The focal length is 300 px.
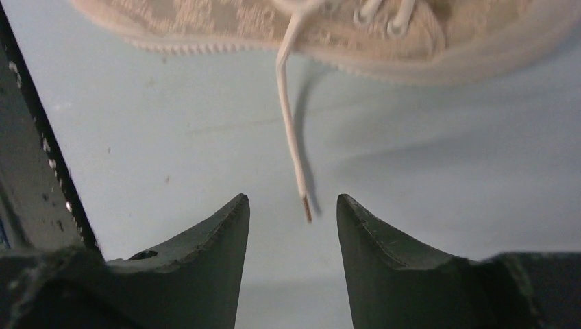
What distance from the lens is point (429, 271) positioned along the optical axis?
46 mm

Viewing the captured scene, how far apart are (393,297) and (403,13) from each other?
0.11 metres

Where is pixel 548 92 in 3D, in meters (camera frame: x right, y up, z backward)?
(0.154, 0.043, -0.176)

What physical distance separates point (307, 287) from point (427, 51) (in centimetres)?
17.7

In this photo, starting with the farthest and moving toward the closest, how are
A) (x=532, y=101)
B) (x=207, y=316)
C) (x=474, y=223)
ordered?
(x=474, y=223) > (x=532, y=101) > (x=207, y=316)

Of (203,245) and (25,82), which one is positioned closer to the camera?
(203,245)

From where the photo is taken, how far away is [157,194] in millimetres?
211

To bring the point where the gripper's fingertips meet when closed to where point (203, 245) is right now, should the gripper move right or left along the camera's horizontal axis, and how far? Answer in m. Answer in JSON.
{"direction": "left", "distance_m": 0.025}

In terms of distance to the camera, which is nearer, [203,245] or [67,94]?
[203,245]

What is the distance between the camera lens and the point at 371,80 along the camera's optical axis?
0.596 ft

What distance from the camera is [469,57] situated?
0.440 ft

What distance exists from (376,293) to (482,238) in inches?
6.57

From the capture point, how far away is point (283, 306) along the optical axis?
0.749ft

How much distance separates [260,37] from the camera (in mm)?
123

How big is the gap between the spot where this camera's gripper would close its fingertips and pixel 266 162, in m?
0.06

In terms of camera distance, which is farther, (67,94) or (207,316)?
(67,94)

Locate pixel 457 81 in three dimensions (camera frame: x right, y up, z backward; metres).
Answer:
(0.099, 0.050, -0.176)

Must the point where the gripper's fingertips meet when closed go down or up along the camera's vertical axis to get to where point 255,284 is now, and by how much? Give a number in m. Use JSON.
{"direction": "down", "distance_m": 0.074}

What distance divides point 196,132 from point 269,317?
15.3 cm

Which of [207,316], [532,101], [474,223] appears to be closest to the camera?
[207,316]

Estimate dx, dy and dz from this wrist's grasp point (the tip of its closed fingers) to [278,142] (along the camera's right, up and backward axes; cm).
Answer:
(-0.9, 3.2, -4.6)

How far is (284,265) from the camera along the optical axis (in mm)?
219

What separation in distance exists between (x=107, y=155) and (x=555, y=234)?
31.4 cm

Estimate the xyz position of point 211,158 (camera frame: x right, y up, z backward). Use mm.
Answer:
(-56, 4, -202)

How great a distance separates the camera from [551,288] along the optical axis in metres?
0.03

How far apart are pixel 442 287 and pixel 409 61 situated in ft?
0.39

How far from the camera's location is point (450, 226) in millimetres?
202
